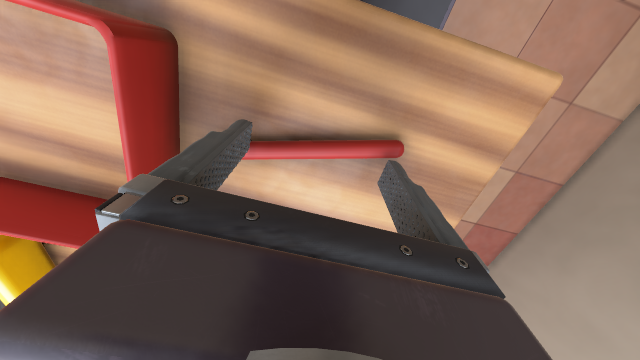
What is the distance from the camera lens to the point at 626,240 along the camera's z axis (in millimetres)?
854

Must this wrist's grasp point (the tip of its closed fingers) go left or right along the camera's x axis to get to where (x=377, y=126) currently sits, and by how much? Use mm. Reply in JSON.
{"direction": "right", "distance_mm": 51}

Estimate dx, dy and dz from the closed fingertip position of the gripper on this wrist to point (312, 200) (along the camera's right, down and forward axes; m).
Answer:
(-0.007, 0.042, 0.052)

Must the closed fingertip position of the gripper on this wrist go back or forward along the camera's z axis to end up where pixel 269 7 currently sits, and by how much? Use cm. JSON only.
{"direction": "back", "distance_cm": 2.6}

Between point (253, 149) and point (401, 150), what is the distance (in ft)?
0.414

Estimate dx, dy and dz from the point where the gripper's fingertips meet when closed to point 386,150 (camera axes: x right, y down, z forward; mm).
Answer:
(57, -4, 8)

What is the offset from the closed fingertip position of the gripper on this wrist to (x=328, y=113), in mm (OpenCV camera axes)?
(8, -36, 9)

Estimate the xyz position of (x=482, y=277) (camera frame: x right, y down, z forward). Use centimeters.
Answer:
(5.2, 3.1, 7.3)

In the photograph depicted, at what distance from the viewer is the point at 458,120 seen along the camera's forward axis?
195 millimetres

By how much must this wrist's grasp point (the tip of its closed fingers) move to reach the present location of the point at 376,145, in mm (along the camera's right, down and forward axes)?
(49, -9, 8)

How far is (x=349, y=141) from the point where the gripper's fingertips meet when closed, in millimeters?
31

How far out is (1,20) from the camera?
164 mm

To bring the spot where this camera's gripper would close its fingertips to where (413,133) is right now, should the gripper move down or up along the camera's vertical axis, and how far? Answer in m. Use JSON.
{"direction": "up", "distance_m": 0.021}

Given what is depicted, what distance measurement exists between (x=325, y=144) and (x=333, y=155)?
1.2 centimetres

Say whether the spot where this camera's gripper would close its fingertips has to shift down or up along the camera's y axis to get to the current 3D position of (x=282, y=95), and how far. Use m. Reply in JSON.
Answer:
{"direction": "up", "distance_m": 0.049}

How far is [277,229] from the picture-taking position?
0.066 m

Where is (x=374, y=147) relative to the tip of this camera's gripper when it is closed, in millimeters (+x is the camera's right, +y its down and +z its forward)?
(47, -7, 7)

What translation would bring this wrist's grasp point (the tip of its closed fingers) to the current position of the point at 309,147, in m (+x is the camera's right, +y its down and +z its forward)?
(-0.008, -0.007, 0.008)

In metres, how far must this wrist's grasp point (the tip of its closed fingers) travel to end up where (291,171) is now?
0.047
